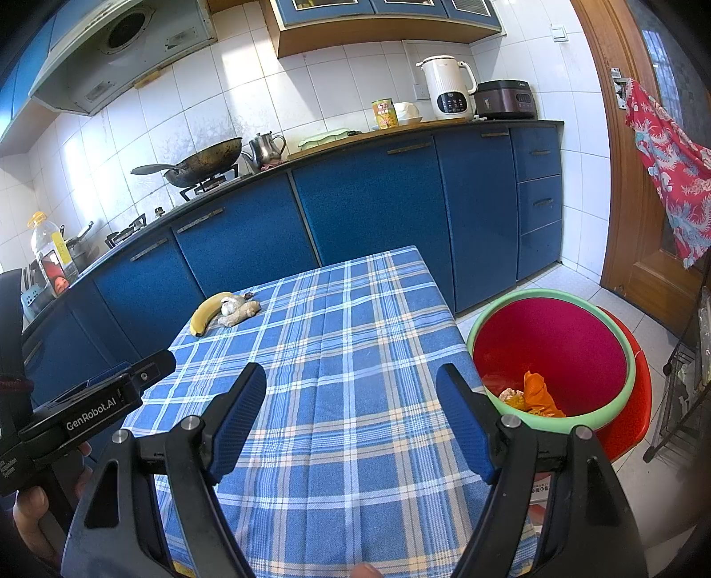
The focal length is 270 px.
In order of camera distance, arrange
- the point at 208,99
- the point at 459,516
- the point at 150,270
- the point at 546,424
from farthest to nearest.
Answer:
the point at 208,99, the point at 150,270, the point at 546,424, the point at 459,516

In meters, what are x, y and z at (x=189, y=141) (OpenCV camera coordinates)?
(-0.738, -0.686, 0.920)

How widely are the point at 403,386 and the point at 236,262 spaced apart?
2.116 feet

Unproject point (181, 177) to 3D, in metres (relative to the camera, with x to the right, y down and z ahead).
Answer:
(-0.583, -0.395, 0.727)

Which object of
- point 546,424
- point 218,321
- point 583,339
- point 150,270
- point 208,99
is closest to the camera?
point 546,424

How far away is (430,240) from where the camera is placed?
904mm

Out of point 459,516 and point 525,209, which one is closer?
point 459,516

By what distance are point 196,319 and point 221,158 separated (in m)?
0.58

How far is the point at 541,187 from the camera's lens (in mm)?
950

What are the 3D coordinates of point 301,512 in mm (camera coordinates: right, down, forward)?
(-46, 192, 181)

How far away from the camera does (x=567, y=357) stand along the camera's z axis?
34.6 cm

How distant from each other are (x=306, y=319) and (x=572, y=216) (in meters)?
1.39

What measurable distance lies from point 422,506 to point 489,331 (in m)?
0.27

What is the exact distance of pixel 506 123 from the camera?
0.76m

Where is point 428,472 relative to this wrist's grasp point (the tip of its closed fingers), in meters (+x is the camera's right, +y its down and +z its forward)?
(0.062, 0.115, 0.061)

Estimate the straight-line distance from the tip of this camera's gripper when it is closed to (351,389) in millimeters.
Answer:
182

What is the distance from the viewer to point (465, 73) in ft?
2.51

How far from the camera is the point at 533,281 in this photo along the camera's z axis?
1.16 meters

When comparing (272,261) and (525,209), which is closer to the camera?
(272,261)

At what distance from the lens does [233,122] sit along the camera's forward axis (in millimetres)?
949

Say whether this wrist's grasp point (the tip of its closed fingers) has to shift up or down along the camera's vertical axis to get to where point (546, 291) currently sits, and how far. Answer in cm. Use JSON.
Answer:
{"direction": "up", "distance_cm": 4.1}

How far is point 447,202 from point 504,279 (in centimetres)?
50.5

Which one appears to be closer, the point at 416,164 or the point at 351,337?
the point at 351,337

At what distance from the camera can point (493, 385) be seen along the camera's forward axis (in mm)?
439

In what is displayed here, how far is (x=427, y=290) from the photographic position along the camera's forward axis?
1.374 ft

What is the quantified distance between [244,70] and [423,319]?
4.200ft

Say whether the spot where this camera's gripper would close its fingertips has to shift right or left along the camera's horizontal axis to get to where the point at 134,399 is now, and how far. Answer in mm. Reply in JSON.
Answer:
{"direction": "left", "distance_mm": 119}
